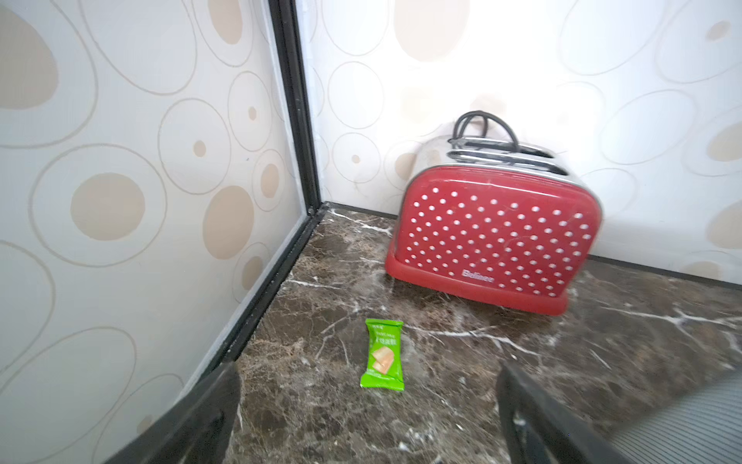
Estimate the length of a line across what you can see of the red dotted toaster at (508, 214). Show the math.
Real size ≈ 23.5 cm
Edge pixels: (408, 185), (593, 240)
Apparent size = √((593 - 408)² + (240 - 185)²) = 193 px
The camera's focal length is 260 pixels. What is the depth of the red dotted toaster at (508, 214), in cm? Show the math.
Distance = focal length · real size / apparent size = 260 · 23.5 / 193 = 31.7 cm
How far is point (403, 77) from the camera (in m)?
0.421
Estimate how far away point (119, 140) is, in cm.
23.3
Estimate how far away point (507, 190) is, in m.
0.311
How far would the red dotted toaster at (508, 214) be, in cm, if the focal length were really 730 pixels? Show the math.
Distance = focal length · real size / apparent size = 730 · 23.5 / 193 = 88.9 cm
